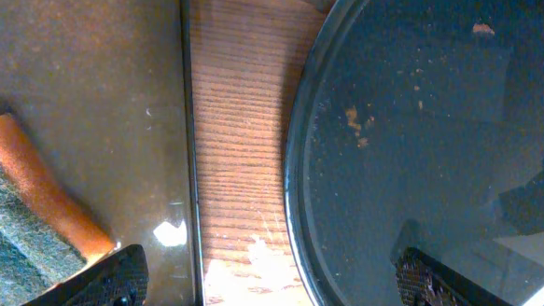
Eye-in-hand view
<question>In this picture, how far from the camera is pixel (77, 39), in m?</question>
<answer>0.163 metres</answer>
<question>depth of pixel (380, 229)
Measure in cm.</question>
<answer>20.7 centimetres</answer>
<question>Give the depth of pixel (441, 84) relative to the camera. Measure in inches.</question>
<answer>7.8 inches</answer>
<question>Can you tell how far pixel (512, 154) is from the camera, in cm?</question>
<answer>21.7 centimetres</answer>
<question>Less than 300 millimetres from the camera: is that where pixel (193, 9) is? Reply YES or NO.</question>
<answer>YES</answer>
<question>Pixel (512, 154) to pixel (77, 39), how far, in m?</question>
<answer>0.292 metres</answer>
